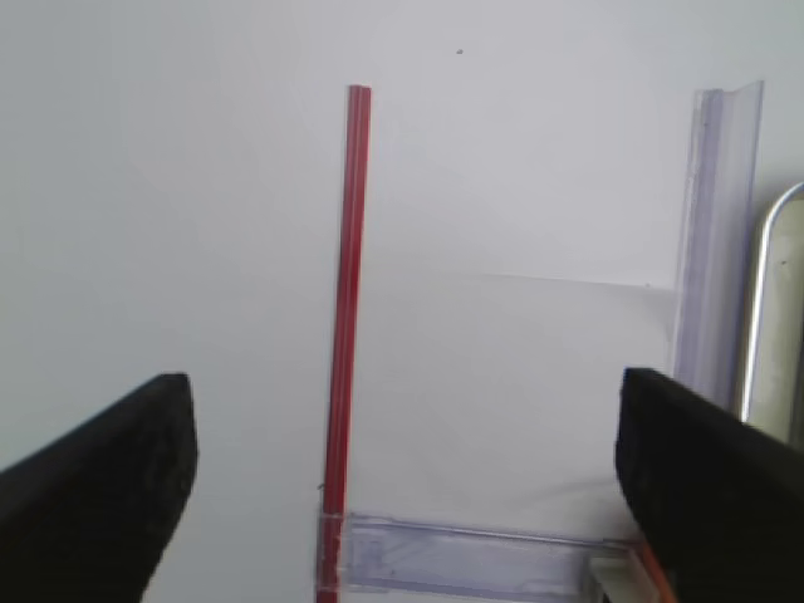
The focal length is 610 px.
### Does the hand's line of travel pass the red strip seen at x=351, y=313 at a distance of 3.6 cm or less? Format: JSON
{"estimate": false}

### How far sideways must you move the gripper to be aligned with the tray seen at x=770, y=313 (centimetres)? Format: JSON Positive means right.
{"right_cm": 17.3}

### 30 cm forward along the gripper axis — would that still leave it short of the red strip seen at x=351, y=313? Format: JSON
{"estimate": false}

